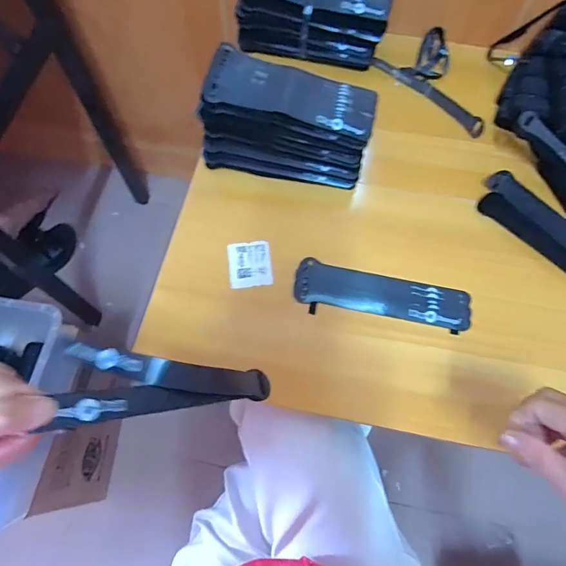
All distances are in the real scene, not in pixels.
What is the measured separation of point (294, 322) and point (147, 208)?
2.599ft

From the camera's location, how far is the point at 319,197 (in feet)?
1.796

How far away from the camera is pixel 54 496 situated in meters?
0.667

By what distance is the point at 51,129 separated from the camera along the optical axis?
100.9 cm

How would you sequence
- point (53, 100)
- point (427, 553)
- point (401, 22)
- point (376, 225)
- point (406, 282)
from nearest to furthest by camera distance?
point (406, 282) < point (376, 225) < point (401, 22) < point (427, 553) < point (53, 100)

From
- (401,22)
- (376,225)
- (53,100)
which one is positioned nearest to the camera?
(376,225)

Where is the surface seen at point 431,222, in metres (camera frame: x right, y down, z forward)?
(0.197, -0.081, 0.540)

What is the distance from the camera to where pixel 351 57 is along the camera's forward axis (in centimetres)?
60.3

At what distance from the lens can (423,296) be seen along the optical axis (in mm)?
471

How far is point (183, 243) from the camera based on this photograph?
0.486 meters

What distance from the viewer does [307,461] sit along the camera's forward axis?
1.421 ft

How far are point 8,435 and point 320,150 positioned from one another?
0.425 m

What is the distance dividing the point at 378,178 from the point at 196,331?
314mm

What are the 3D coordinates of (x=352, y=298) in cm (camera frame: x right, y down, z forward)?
(8.0, 1.8, 47.3)

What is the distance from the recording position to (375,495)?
451mm

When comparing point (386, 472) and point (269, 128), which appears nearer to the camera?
point (269, 128)

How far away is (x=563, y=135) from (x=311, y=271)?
36.3 centimetres

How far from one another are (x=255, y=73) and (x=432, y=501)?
846 millimetres

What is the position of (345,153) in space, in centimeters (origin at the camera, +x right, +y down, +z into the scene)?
(7.7, -15.9, 50.1)

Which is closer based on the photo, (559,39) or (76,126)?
(559,39)

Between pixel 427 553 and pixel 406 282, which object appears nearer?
pixel 406 282

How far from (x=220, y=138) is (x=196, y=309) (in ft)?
0.714

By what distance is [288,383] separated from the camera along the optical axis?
45.6 centimetres
